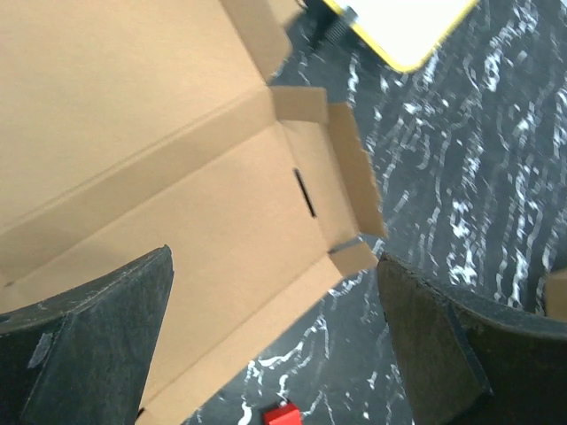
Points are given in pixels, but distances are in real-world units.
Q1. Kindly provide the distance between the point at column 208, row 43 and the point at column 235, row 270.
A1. 6.4 inches

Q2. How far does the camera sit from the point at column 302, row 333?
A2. 12.3 inches

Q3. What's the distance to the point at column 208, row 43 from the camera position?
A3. 8.9 inches

